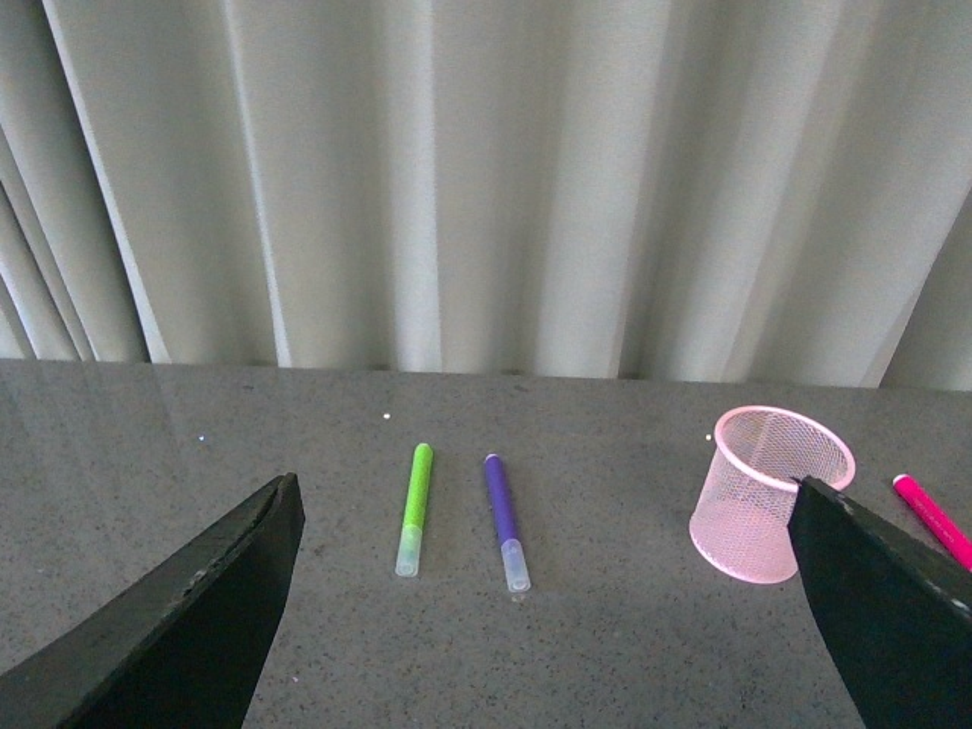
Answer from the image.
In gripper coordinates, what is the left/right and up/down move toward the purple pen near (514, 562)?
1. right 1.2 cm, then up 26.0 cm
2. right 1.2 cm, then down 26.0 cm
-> 2.
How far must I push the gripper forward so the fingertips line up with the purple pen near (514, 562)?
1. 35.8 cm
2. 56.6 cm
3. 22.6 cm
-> 3.
